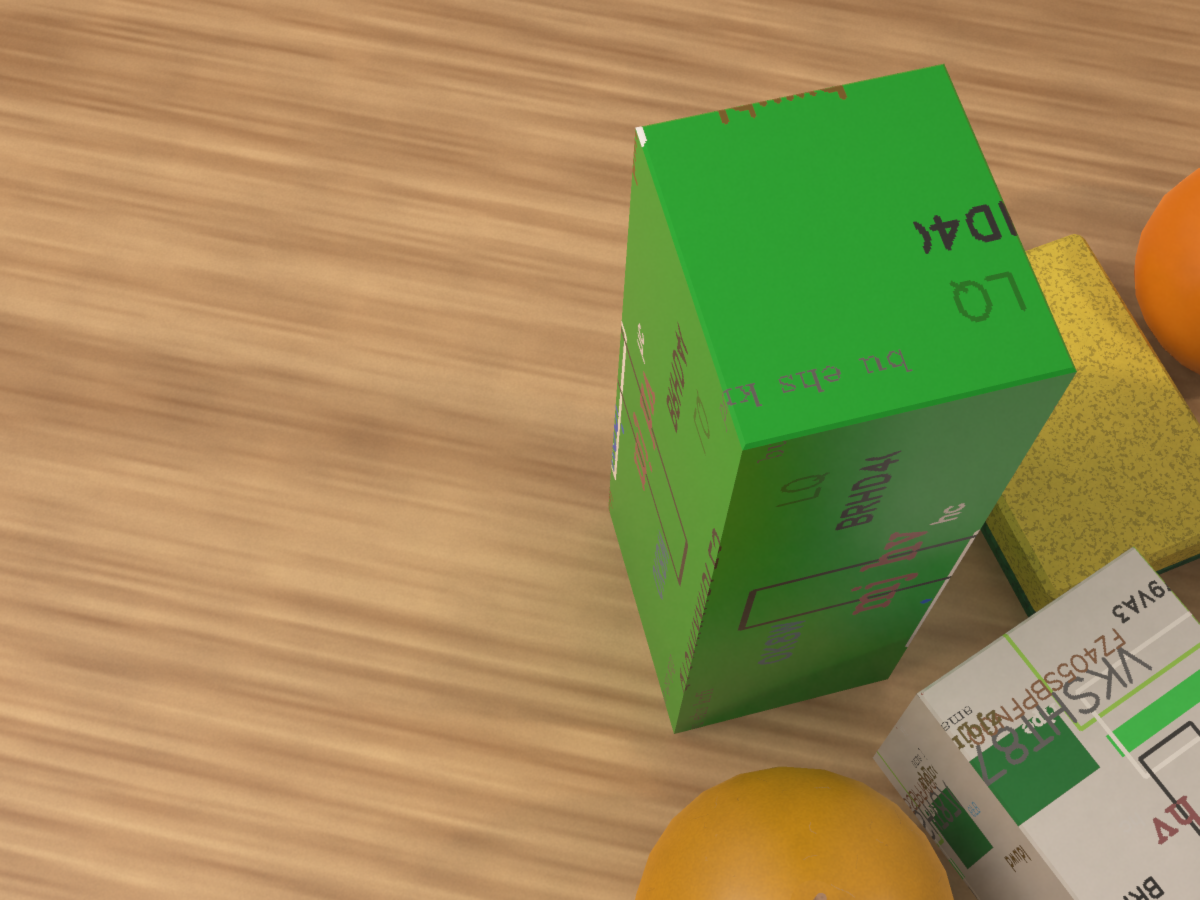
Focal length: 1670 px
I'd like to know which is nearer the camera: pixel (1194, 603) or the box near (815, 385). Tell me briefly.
The box near (815, 385), I think.
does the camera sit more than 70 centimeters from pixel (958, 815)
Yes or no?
no
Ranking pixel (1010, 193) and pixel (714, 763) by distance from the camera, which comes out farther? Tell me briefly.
Pixel (1010, 193) is farther.
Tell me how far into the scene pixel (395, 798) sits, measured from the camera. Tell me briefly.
Estimated at 48.2 centimeters.
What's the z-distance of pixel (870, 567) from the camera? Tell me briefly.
Around 39.5 centimeters.
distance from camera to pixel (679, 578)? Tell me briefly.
About 41.5 centimeters from the camera.
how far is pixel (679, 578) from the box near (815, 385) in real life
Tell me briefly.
roughly 11.2 centimeters
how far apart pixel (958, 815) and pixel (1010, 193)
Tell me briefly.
They're about 22.9 centimeters apart.
